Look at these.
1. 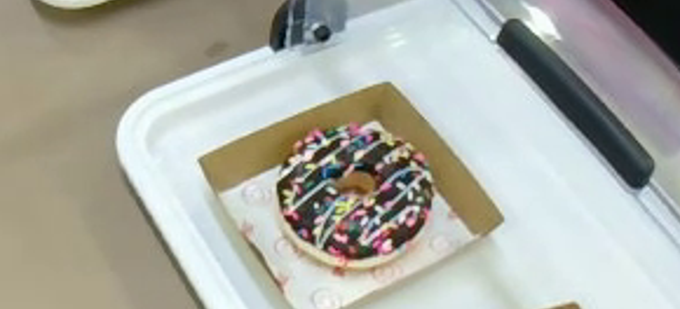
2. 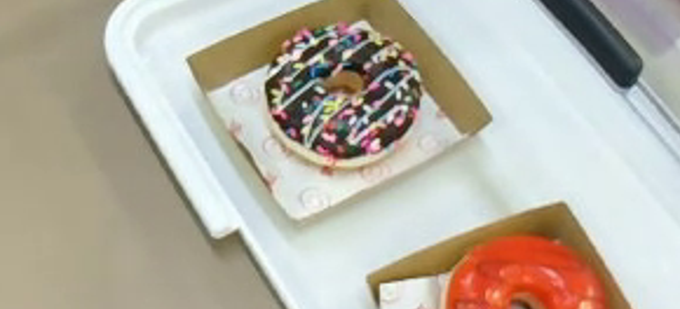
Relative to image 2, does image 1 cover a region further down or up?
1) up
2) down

1

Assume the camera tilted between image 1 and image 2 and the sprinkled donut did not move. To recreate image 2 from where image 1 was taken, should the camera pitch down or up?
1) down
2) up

1

